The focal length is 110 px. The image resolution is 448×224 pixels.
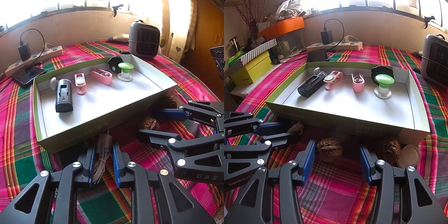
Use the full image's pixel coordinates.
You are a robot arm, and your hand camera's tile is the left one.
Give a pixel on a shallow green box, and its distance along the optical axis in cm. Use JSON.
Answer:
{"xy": [86, 133], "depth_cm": 11.7}

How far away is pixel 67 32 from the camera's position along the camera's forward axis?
392 mm

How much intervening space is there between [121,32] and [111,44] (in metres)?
0.195

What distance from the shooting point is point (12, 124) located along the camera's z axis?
0.421 ft

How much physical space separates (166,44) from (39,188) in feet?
2.192

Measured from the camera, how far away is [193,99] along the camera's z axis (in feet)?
0.714

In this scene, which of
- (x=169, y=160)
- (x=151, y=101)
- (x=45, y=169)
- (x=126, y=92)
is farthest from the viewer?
(x=126, y=92)

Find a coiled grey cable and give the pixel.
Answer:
(102,155)

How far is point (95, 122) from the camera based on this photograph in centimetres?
11.1

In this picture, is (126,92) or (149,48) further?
(149,48)

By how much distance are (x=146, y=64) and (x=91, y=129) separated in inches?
7.90

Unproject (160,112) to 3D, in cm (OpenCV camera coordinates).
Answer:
(7.4, 0.0, 14.8)

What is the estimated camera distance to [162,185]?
5.3 centimetres

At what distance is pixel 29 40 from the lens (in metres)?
0.303

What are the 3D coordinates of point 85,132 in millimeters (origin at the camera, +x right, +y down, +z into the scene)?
(-29, 23, 114)

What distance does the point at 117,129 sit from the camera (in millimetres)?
143

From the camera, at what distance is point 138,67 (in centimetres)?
25.1

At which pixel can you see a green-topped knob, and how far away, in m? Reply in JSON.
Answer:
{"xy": [125, 71], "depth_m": 0.209}

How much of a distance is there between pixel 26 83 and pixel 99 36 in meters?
0.494

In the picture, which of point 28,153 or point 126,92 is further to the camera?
point 126,92
